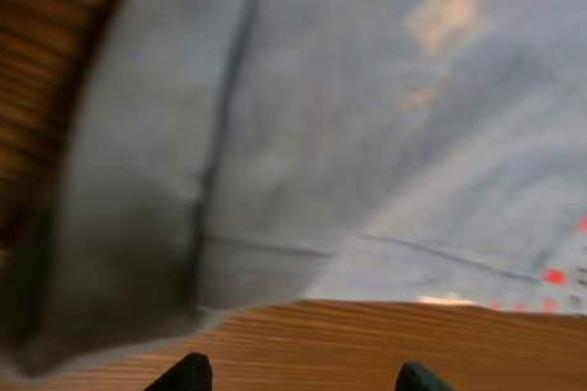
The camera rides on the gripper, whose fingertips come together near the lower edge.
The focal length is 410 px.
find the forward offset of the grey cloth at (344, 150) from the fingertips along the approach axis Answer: The grey cloth at (344, 150): 0.063 meters.
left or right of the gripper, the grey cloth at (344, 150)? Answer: I'm going with right.
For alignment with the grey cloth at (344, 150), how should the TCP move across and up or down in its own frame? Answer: Shift 0.013 meters right and 0.036 meters up.
